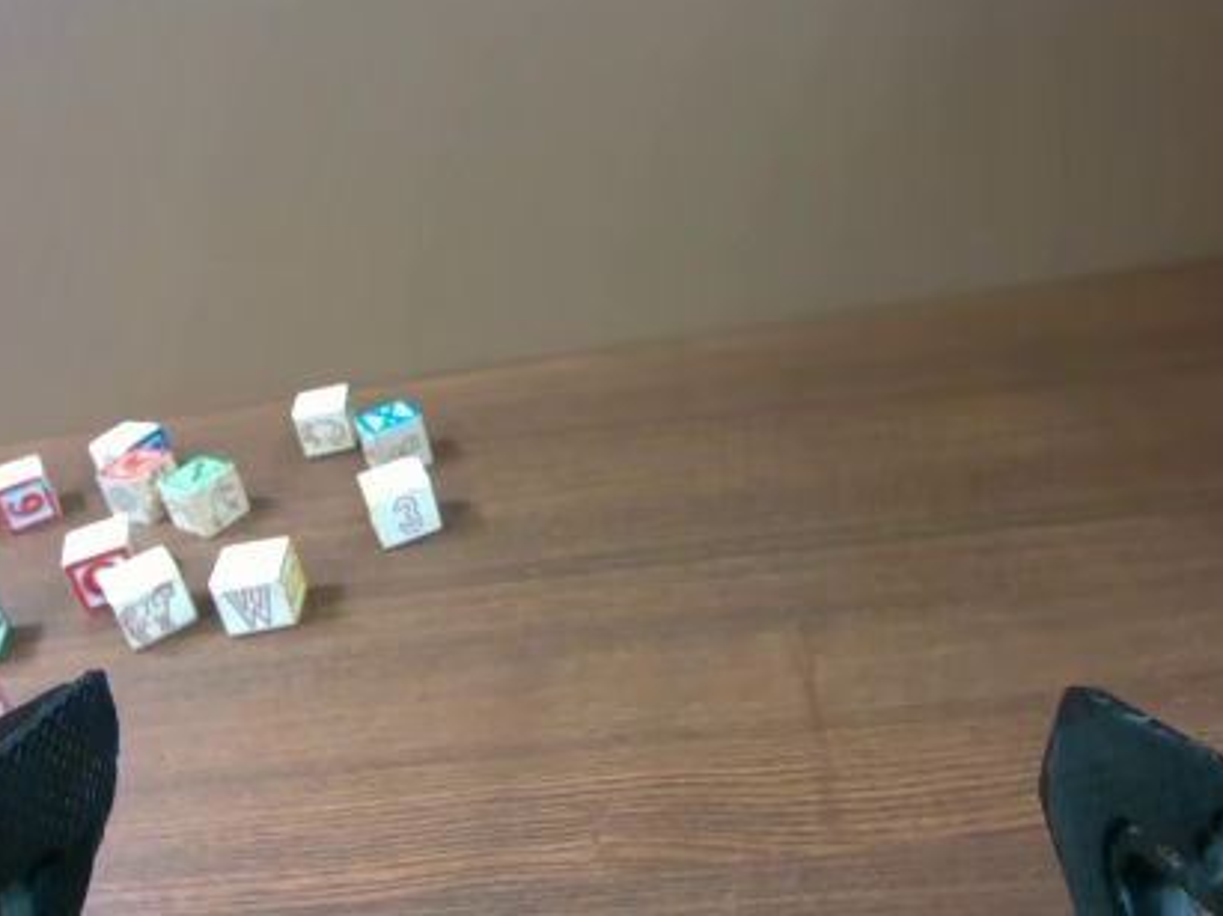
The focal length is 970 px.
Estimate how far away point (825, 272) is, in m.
0.615
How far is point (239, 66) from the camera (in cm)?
55.7
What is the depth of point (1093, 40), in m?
0.554
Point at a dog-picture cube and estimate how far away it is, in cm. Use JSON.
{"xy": [144, 584], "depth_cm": 42.0}
